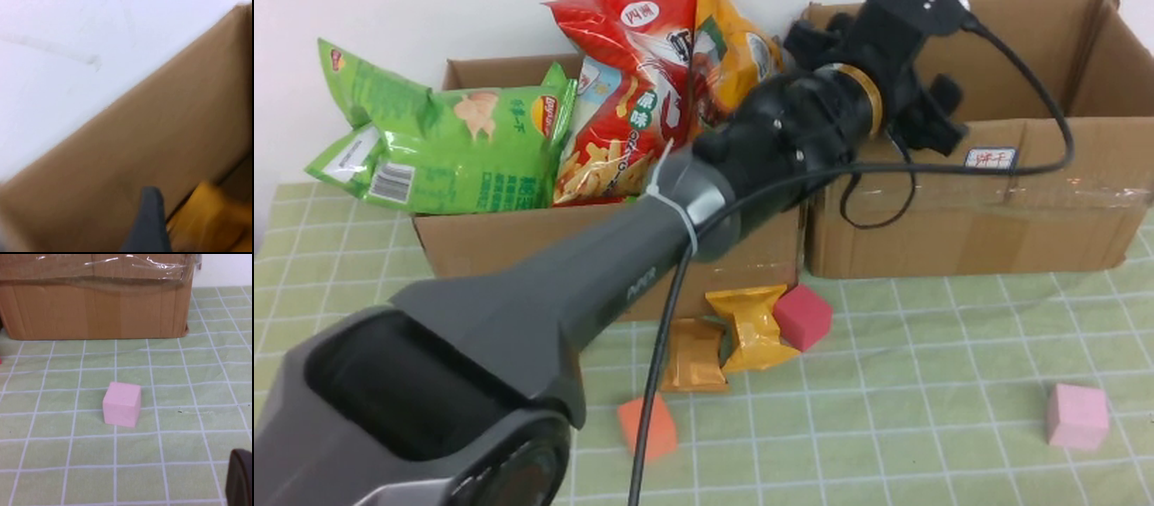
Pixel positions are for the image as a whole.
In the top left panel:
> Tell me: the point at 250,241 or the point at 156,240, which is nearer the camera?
The point at 156,240, by the look of it.
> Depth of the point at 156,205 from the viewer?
I'd estimate 3.7 in.
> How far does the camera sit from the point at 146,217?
Somewhere near 3.4 in.
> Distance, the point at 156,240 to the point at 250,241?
~10.5 in
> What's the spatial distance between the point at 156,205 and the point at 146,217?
Best guess: 0.3 in.
